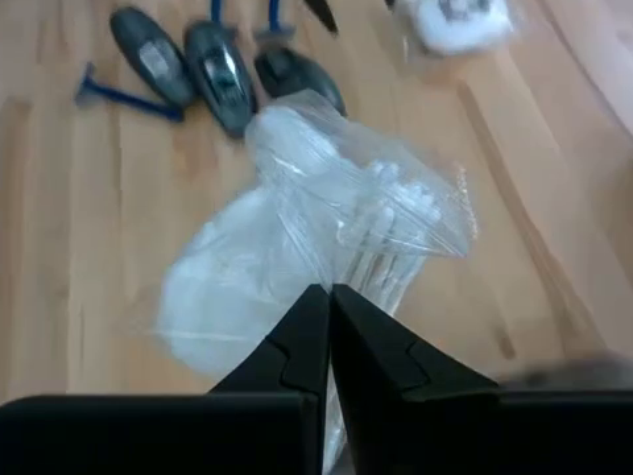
Between the surface at (590, 99) and the surface at (431, 301), the one that lies farther from the camera is the surface at (590, 99).
Seen from the camera, the surface at (144, 334) lies at a depth of 310mm.
The depth at the surface at (429, 69) is 376mm.
The estimated distance from the surface at (590, 99) to the surface at (158, 83) is 361mm.
